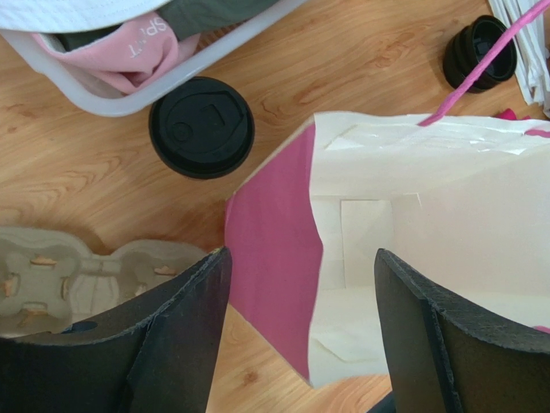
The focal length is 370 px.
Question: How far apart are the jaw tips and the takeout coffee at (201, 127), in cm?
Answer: The gap from the gripper tips to the takeout coffee at (201, 127) is around 19.9 cm.

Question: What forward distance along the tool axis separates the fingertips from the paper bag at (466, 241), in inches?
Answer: The paper bag at (466, 241) lies ahead of the gripper tips, along the gripper axis, by 4.1 in.

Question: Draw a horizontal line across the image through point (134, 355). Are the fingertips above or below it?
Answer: The fingertips appear above point (134, 355) in the image.

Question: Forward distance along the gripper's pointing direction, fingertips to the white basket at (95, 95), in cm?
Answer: Projected onto the approach axis, the distance from the fingertips to the white basket at (95, 95) comes to 16.8 cm.

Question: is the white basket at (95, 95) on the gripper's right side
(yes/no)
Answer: No

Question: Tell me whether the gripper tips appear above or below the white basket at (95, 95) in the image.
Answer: In the image, the gripper tips are below the white basket at (95, 95).

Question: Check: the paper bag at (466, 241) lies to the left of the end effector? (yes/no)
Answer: No

